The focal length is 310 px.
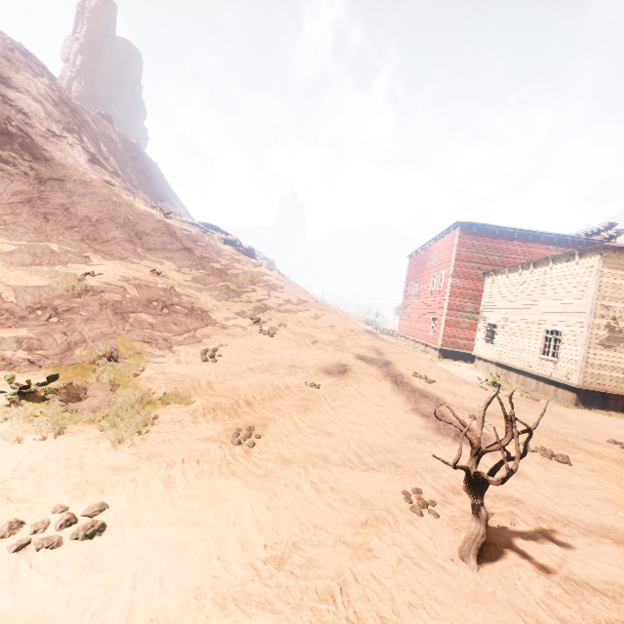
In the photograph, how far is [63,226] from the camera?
12789 mm

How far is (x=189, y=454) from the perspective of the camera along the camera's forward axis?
15.7 feet

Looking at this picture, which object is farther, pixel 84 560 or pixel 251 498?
pixel 251 498

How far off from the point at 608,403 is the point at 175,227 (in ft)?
75.4

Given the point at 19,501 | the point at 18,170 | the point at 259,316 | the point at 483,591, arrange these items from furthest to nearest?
the point at 18,170 → the point at 259,316 → the point at 19,501 → the point at 483,591

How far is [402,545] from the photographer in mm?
3578

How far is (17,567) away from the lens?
263cm

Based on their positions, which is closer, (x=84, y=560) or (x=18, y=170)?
(x=84, y=560)

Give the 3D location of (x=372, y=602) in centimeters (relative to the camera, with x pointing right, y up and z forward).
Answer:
(55, -262, 282)

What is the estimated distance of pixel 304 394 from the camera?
795 cm

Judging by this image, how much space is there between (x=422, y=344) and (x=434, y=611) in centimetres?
2877

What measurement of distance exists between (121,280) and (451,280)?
23037 mm

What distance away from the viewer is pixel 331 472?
16.2 ft

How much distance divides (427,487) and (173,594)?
149 inches

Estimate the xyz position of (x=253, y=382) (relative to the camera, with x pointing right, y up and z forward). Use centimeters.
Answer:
(-156, -187, 823)

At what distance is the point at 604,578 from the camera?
11.6ft

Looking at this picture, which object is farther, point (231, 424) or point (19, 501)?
point (231, 424)

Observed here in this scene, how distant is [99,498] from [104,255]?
11.4m

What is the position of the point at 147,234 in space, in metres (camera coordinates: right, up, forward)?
(-8.17, 3.85, 15.52)

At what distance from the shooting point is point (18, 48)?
28.2m

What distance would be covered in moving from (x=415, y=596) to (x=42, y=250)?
46.5 ft

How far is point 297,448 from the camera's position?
216 inches

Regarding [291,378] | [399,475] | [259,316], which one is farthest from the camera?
[259,316]
